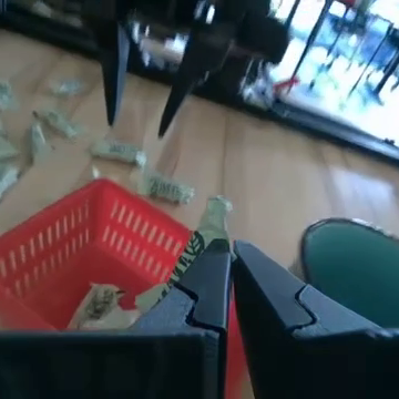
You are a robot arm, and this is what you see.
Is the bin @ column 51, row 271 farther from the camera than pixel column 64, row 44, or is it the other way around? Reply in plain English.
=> Given the bin @ column 51, row 271 and pixel column 64, row 44, the farther one from the lens is pixel column 64, row 44.
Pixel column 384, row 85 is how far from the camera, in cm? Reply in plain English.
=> From where the picture was taken, pixel column 384, row 85 is about 409.6 centimetres away.
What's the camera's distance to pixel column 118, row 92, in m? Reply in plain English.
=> Measured from the camera, pixel column 118, row 92 is 0.271 metres away.
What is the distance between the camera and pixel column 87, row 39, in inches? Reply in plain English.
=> Looking through the camera, pixel column 87, row 39 is about 21.8 inches away.
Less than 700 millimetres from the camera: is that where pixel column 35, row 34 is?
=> Yes.
